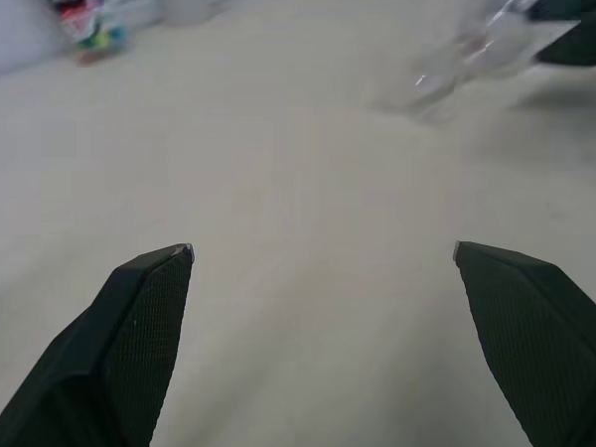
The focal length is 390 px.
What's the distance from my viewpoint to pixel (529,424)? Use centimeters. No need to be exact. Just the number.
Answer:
7
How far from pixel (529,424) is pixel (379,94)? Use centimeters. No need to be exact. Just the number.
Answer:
29
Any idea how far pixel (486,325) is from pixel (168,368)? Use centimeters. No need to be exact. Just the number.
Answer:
7
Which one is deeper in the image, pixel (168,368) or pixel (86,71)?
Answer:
pixel (86,71)
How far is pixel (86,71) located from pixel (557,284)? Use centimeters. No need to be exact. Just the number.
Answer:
56
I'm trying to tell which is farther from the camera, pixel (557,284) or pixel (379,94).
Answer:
pixel (379,94)
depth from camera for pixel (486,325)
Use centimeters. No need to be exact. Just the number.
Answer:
9
